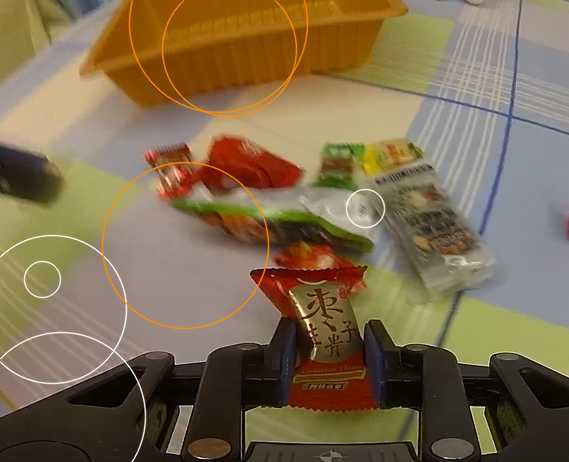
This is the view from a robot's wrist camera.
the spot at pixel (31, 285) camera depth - 0.24 meters
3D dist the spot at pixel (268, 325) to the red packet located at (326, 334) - 0.08 meters
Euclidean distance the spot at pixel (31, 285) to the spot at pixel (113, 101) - 0.21 meters
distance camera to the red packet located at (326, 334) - 0.13 meters
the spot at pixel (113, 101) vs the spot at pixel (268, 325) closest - The spot at pixel (268, 325)
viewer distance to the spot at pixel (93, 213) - 0.28 meters
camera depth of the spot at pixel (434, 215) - 0.21 meters
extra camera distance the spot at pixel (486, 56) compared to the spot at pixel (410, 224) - 0.14 meters
